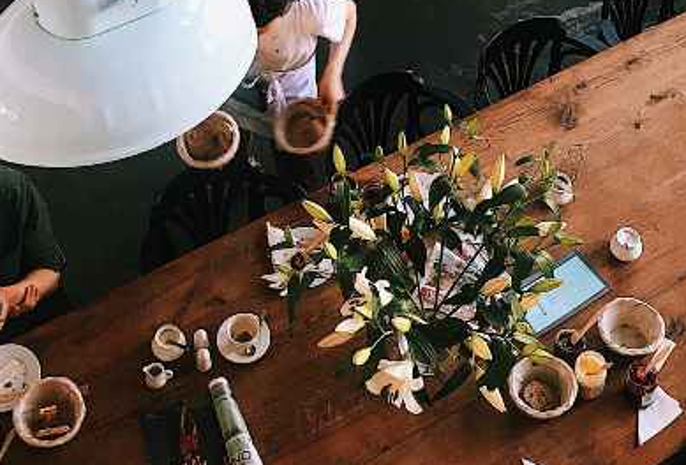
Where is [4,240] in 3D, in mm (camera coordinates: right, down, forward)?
(-1048, 26, 3335)

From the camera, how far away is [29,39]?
1.75 m

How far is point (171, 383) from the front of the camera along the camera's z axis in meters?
3.03

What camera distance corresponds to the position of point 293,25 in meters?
3.75

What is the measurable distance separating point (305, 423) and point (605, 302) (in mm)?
969

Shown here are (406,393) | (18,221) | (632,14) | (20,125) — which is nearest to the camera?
(20,125)

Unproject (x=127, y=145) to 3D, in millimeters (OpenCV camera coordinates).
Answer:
(-352, -142, 1769)

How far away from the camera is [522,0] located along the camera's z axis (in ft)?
17.4

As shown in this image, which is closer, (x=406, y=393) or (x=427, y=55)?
(x=406, y=393)

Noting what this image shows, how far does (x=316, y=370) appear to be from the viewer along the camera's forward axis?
9.94 feet

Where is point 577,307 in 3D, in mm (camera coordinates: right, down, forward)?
(695, 222, 3140)

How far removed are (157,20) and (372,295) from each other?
33.4 inches

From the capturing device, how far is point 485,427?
2912mm

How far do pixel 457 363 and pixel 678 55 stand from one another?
1.50 meters

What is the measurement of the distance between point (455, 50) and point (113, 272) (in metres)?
1.94

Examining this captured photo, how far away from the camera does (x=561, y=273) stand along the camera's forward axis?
3206mm

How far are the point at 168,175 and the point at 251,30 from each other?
2780 mm

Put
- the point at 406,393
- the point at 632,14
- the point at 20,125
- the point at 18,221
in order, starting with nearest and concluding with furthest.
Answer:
the point at 20,125 < the point at 406,393 < the point at 18,221 < the point at 632,14

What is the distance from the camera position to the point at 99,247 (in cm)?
442

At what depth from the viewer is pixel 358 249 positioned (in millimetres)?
2538

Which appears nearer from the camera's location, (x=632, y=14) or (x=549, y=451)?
(x=549, y=451)

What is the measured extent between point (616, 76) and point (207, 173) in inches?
56.6

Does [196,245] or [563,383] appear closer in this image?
[563,383]
